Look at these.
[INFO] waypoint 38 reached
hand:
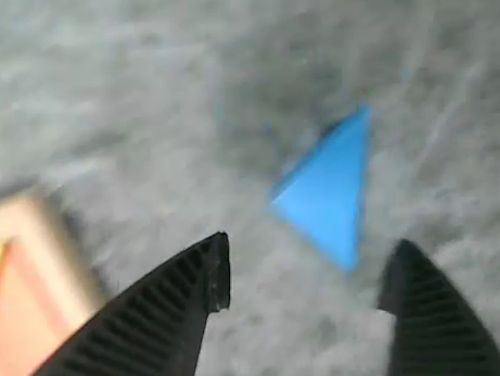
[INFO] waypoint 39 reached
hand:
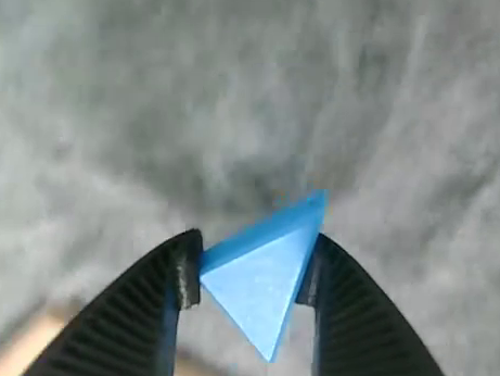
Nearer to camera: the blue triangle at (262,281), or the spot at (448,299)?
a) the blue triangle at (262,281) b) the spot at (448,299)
a) the blue triangle at (262,281)
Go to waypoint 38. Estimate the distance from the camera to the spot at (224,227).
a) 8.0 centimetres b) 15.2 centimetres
b) 15.2 centimetres
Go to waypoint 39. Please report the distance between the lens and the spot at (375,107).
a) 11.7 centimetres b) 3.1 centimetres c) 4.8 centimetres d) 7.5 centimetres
a) 11.7 centimetres
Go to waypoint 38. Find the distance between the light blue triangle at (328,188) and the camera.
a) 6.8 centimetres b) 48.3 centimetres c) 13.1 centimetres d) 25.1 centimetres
c) 13.1 centimetres
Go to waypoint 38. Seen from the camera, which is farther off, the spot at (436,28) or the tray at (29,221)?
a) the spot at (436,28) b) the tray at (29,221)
b) the tray at (29,221)
